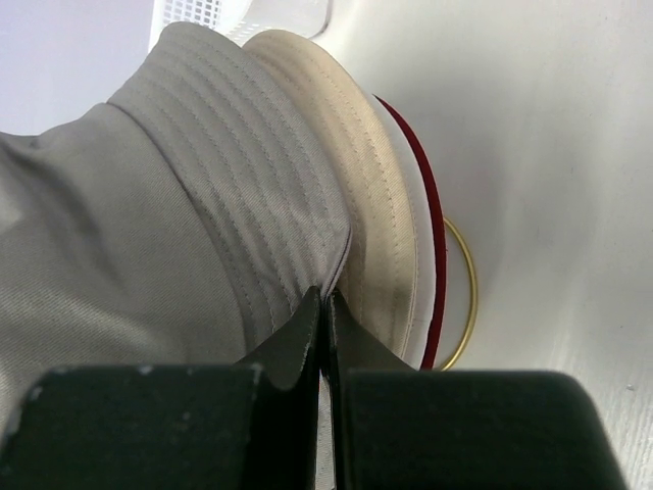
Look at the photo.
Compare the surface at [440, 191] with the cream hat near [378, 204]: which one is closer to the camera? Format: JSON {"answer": "cream hat near [378, 204]"}
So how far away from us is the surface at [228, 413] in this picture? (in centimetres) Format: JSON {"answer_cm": 3.2}
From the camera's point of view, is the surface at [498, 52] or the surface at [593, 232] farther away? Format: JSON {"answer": "surface at [498, 52]"}
